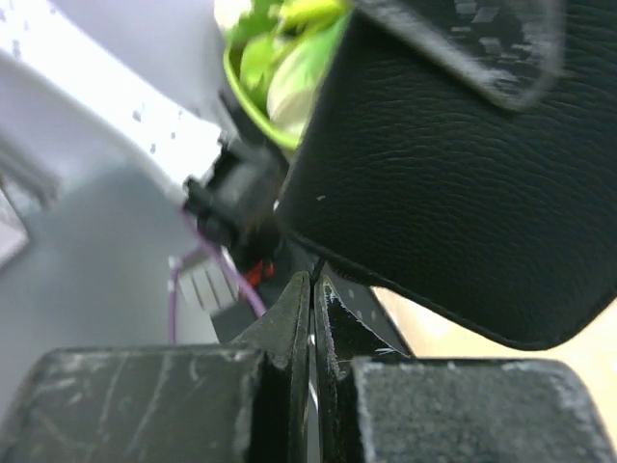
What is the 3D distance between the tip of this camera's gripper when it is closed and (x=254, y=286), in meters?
0.267

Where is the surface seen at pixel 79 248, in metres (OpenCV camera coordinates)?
(-0.307, 0.014, 0.488)

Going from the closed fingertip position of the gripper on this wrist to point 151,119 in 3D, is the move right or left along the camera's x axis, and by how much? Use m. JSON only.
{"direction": "left", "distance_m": 0.128}

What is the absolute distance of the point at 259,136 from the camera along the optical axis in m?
0.523

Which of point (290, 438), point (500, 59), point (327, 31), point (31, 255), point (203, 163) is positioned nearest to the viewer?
point (290, 438)

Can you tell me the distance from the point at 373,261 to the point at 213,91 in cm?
56.2

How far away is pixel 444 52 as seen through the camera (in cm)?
8.5

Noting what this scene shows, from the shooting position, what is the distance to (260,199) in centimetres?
33.3

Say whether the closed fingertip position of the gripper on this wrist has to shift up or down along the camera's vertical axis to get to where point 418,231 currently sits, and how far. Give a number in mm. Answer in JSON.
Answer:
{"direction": "up", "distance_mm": 20}

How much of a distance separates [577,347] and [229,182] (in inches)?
13.02

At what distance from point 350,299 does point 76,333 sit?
12.35 inches

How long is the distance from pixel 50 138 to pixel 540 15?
0.636 m

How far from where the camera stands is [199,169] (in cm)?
30.6

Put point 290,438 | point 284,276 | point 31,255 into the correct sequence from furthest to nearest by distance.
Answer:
point 31,255 > point 284,276 > point 290,438

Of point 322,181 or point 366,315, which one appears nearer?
point 322,181

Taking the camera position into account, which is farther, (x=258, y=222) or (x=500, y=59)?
(x=258, y=222)

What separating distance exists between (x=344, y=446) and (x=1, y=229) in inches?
24.11

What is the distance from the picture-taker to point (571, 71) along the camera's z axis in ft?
0.282

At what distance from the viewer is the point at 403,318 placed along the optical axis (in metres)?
0.368

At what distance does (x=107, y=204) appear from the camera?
51.6cm

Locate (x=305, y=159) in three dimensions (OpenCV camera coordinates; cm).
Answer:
(-0.3, -2.2, 10.5)

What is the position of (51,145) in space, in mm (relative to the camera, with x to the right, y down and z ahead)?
(-385, -134, 545)

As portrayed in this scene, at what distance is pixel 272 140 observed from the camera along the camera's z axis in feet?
1.690

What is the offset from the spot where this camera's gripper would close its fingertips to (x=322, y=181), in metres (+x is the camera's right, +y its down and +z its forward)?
(0.003, -0.033, -0.043)

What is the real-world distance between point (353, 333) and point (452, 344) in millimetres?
296

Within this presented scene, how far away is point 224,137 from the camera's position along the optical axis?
1.045 feet

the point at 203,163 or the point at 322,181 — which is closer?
the point at 322,181
